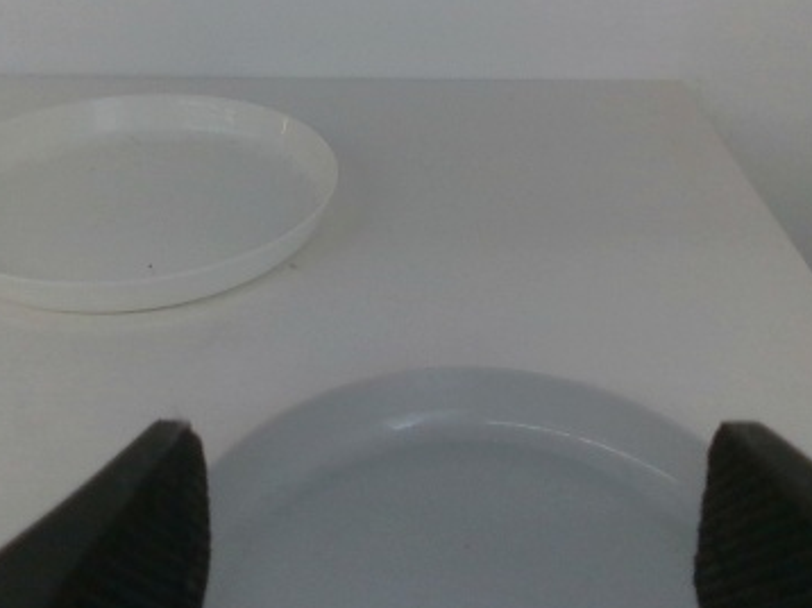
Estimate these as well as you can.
Question: which one closer to gripper, the cream-white bowl at (125, 196) or the grey-blue bowl at (461, 486)?
A. the cream-white bowl
B. the grey-blue bowl
Answer: B

